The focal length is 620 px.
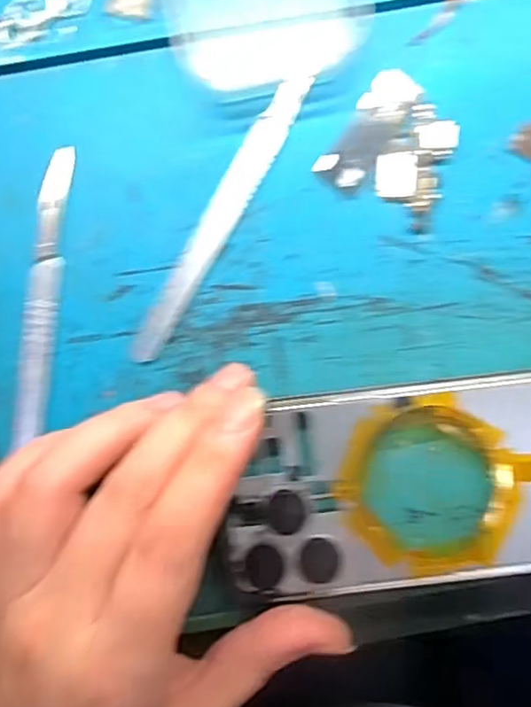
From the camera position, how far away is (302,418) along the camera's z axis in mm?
215

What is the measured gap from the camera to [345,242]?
224 mm

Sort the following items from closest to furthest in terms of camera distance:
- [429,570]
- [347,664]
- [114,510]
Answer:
[114,510]
[429,570]
[347,664]

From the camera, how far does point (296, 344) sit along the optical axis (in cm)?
22.4

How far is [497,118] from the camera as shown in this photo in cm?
22.2

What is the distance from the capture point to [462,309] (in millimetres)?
221

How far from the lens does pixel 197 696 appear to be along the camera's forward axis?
19.1 cm

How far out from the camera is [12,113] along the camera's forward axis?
0.228m

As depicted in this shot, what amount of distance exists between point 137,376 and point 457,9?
172 millimetres

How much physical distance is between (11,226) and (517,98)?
185 mm

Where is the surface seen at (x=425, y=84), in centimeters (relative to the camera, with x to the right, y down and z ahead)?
(5.7, -9.4, 22.3)

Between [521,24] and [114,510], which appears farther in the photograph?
[521,24]

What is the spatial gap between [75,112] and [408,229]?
12.5 centimetres

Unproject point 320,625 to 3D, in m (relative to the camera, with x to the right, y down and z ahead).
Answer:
(0.018, 0.088, 0.194)

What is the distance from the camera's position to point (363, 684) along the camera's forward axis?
454 mm

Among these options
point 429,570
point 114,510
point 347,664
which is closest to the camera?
point 114,510

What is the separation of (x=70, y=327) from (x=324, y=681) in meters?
0.366

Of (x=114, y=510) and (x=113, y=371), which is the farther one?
(x=113, y=371)

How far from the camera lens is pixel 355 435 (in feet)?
0.697

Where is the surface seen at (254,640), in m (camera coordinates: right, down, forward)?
(-0.003, 0.091, 0.192)

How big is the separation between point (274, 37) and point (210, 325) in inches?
4.07

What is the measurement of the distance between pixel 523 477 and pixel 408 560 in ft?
0.163
